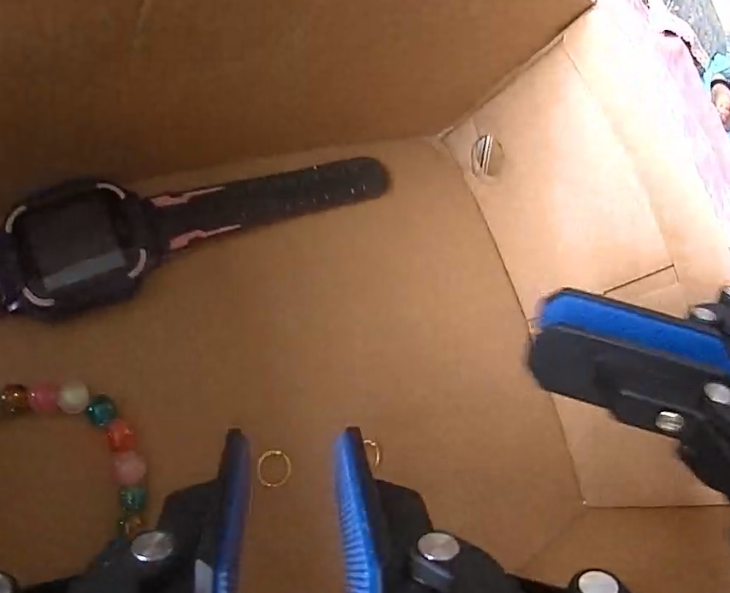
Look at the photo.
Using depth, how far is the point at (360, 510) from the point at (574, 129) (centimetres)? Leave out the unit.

18.3

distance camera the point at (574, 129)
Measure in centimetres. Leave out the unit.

20.4

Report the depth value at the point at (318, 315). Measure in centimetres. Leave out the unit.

19.5

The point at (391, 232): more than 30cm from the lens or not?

no

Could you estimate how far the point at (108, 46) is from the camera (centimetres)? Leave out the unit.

10.3

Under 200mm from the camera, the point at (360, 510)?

yes

